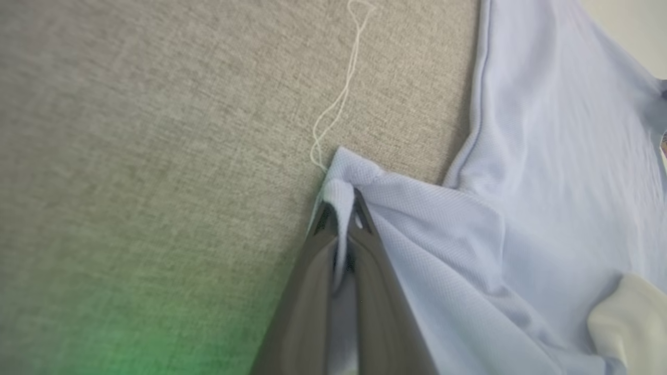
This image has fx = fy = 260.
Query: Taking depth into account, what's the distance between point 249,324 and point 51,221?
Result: ~2.4 inches
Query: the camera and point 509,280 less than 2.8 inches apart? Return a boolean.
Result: False
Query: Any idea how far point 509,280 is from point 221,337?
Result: ~5.9 inches
